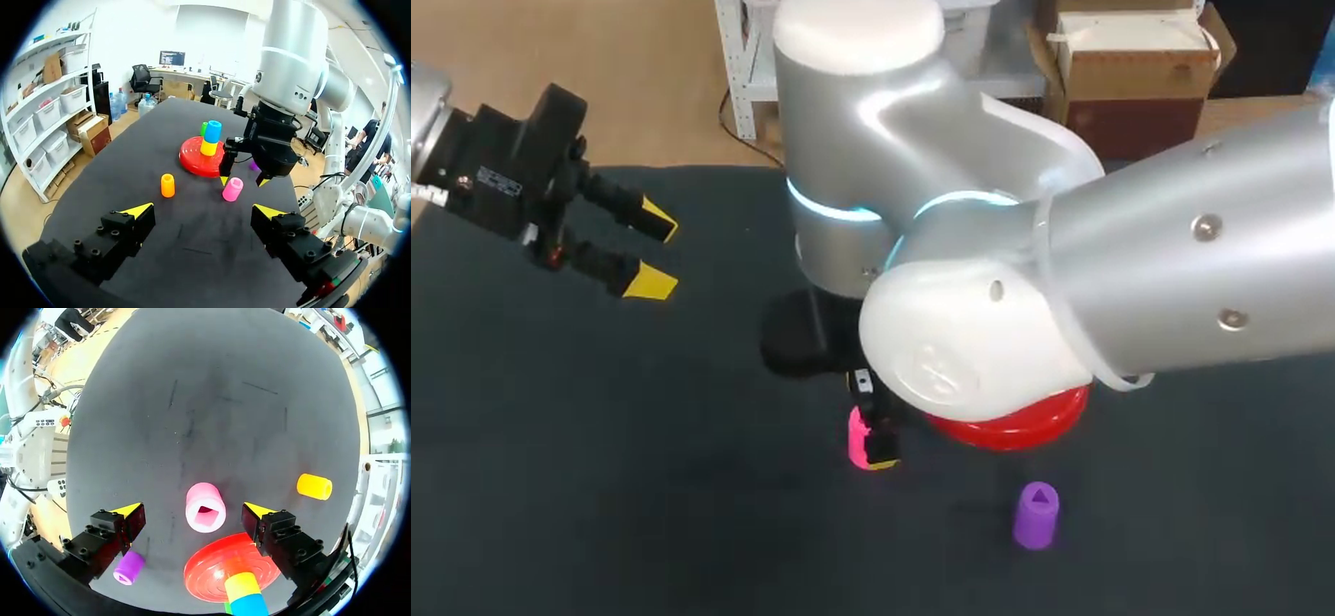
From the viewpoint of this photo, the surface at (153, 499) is 159 mm away.
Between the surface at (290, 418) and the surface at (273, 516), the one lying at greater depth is the surface at (290, 418).
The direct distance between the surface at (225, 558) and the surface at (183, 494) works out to 103 mm.
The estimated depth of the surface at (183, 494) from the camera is 158 mm.
